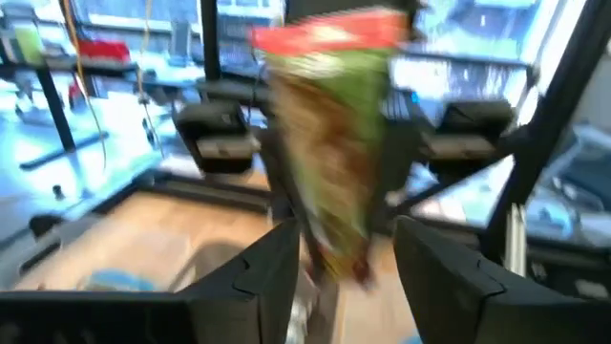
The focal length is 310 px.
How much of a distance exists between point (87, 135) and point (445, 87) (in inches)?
136.38

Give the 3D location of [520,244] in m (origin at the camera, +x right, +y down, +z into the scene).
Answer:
(0.335, 0.109, 0.483)

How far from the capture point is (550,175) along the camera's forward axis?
1612mm

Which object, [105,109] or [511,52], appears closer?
[511,52]

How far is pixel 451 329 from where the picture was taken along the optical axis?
6.7 cm

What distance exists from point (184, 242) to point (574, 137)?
1.800 meters

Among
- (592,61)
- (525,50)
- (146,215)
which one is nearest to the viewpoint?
(592,61)

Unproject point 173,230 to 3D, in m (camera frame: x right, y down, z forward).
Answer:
(-0.246, 0.101, 0.561)

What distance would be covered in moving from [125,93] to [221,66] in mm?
2904

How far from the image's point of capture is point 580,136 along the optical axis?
1444mm

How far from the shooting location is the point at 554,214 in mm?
1877

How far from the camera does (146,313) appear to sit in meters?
0.036

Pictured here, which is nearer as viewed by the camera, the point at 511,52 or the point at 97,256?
the point at 97,256

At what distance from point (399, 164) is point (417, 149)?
0.013m

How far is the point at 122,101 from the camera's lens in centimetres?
332.2

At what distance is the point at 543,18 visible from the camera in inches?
105.70

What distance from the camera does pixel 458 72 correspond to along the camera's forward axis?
302.7cm

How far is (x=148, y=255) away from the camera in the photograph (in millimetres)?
506

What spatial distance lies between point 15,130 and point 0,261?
339.3cm

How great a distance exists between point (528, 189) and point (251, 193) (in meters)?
0.497

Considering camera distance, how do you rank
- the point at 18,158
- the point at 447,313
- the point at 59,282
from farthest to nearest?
1. the point at 18,158
2. the point at 59,282
3. the point at 447,313

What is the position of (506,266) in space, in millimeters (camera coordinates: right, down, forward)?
(314, 144, 486)
